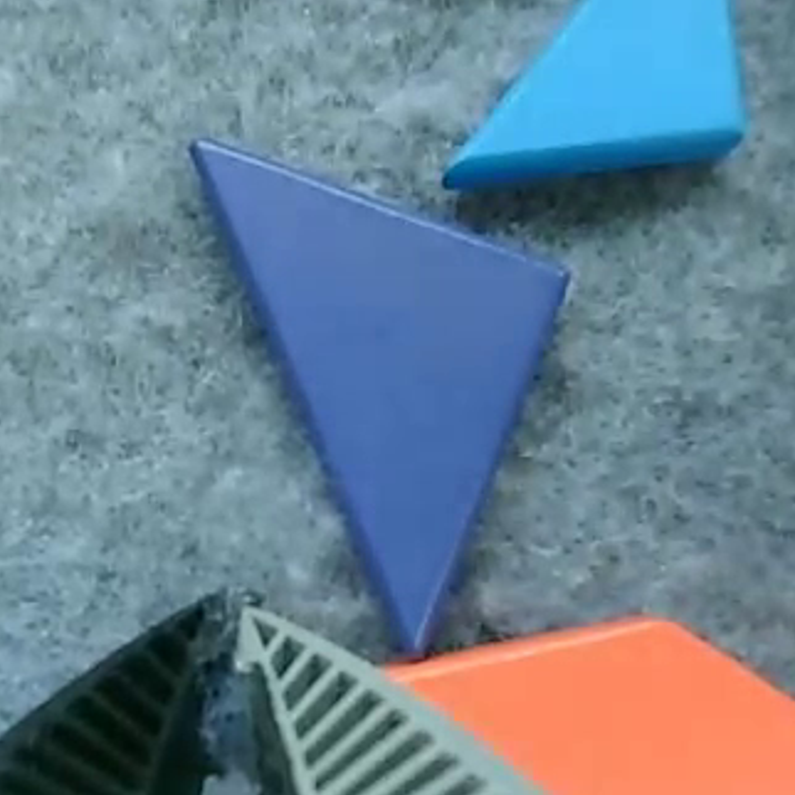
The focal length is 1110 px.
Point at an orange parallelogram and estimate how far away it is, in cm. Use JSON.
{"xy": [692, 764], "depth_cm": 12.0}
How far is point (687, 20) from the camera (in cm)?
12.7
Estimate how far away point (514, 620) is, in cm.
13.2
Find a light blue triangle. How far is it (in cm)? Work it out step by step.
Pixel: (630, 58)
Opposite edges: (568, 21), (730, 150)
Span in pixels = √((730 − 568)² + (150 − 21)²) = 207 px
Real span ≈ 2.4 cm
Distance from the camera = focal length × real span ÷ span in pixels = 1110 × 2.4 ÷ 207 = 12.9 cm
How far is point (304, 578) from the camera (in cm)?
13.5
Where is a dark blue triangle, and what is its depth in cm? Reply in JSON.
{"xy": [396, 366], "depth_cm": 12.6}
